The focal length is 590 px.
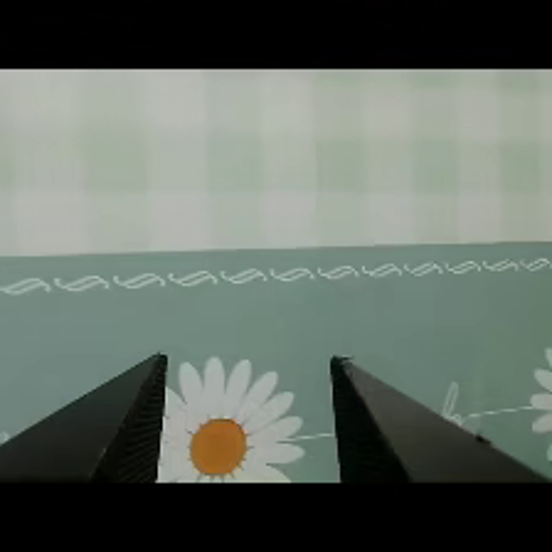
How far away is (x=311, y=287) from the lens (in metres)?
0.410

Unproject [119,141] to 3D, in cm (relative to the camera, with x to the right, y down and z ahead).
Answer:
(-8.7, -9.1, 37.5)

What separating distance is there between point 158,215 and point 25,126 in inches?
3.74

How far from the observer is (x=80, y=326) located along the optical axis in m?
0.362

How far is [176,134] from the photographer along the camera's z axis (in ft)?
1.265

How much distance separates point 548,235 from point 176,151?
30.3 cm

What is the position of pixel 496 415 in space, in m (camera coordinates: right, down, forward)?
(0.183, 0.099, 0.452)

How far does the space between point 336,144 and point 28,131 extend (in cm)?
20.4

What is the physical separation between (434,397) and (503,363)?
0.067 meters

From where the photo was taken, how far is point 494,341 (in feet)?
1.488

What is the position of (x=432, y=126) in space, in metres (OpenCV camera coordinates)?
(0.132, -0.119, 0.445)

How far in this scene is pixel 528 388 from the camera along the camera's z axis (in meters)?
0.462

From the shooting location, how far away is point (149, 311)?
0.375m

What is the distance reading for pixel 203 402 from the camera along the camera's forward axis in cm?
38.2

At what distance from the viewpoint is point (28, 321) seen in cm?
35.4

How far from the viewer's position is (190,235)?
1.266 feet

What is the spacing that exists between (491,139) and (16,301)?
36.5 cm

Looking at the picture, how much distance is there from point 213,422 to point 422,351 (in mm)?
163
